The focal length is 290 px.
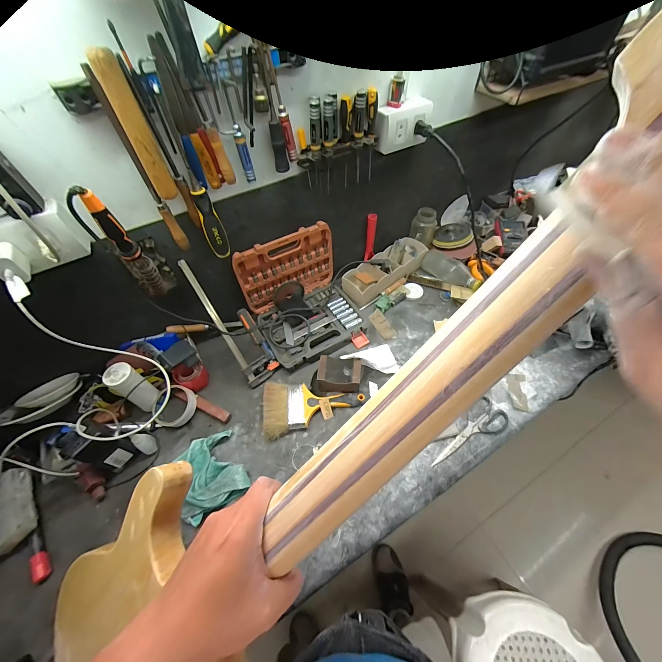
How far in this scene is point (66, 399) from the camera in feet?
1.929

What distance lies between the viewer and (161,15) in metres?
0.341

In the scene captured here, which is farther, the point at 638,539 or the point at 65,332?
the point at 638,539

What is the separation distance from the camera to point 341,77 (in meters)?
0.510

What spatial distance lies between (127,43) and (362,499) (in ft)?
1.797

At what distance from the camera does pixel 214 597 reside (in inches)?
8.10

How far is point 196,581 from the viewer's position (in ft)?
0.688

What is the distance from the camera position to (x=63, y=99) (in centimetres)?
35.1

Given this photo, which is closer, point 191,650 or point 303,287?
point 191,650

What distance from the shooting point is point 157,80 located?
37.6cm

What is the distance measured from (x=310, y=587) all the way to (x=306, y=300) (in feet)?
1.995

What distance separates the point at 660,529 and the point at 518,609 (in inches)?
31.72

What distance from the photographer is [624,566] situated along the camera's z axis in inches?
39.33

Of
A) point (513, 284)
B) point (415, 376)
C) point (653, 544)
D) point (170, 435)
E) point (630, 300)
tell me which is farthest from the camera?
point (653, 544)

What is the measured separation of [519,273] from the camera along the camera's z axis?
0.155m

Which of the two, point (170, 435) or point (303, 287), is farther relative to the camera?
point (303, 287)

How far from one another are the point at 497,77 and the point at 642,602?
5.376 feet

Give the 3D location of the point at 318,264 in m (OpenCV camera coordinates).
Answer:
(-0.035, -0.179, 0.777)

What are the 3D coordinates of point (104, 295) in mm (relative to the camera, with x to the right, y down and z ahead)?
(-408, -63, 519)

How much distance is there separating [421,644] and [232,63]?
3.542 feet

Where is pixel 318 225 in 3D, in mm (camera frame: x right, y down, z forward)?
(-29, -251, 681)

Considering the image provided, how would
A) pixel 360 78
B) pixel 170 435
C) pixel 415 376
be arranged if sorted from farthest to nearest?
pixel 170 435 → pixel 360 78 → pixel 415 376

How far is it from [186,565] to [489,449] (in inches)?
22.45
